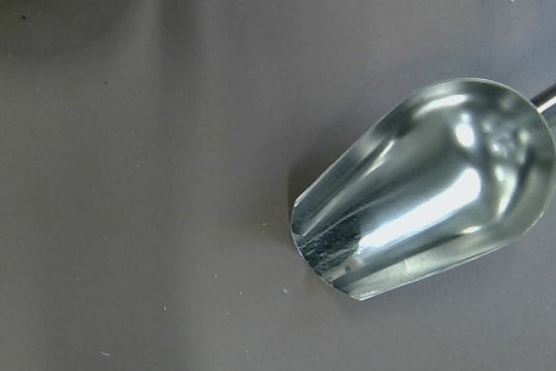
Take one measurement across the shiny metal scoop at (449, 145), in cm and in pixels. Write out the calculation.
Physical span ≈ 10.0 cm
Edges: (425, 88), (492, 249)
Span in the image = sqrt((492 - 425)^2 + (249 - 88)^2) = 174 px
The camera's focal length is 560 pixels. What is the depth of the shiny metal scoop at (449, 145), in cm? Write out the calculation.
Depth = focal length * physical span / span in the image = 560 * 10.0 / 174 = 32.2 cm
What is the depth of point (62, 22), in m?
0.351
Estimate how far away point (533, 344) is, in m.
0.344
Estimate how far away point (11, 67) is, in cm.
35.2
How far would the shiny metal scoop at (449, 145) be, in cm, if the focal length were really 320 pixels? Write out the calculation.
Depth = focal length * physical span / span in the image = 320 * 10.0 / 174 = 18.4 cm
